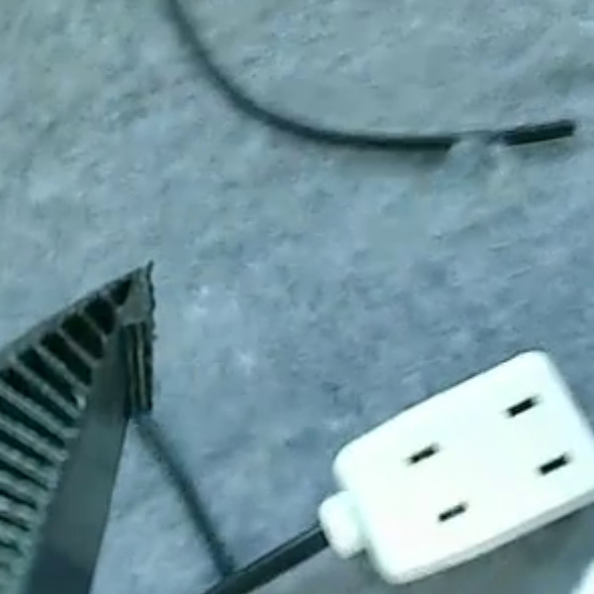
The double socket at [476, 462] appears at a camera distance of 19 cm.
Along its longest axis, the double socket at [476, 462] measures 6 cm.
